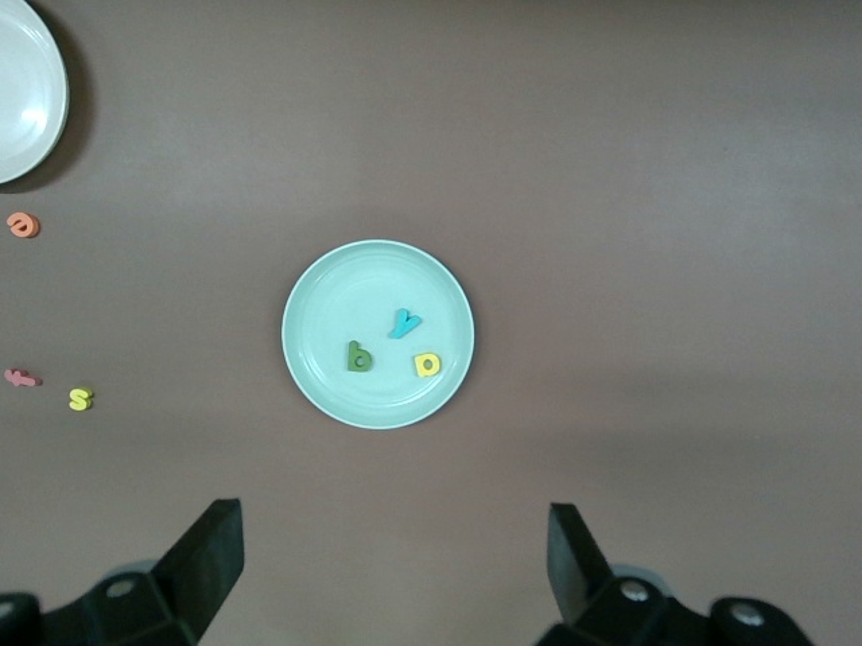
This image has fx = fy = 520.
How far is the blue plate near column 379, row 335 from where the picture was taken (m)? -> approx. 0.559 m
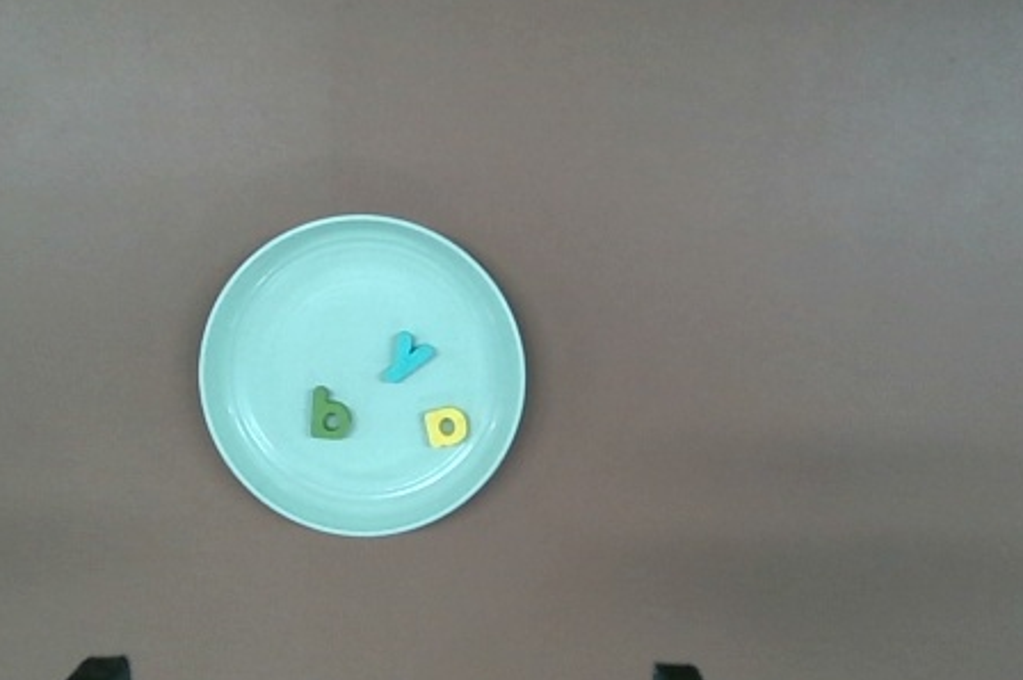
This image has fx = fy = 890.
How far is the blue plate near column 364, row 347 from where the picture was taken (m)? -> approx. 0.555 m
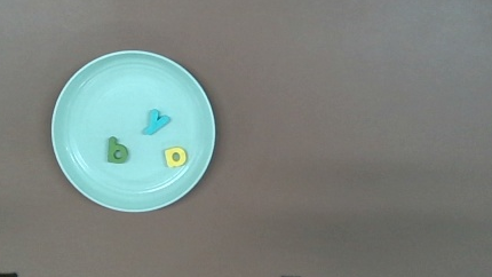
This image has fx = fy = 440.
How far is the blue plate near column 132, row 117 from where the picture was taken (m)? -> approx. 0.554 m
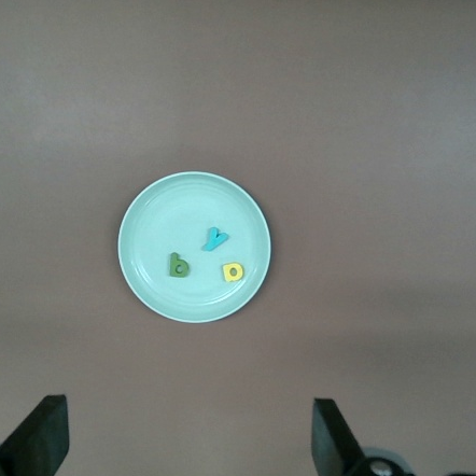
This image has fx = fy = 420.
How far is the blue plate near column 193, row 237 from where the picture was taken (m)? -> approx. 0.559 m
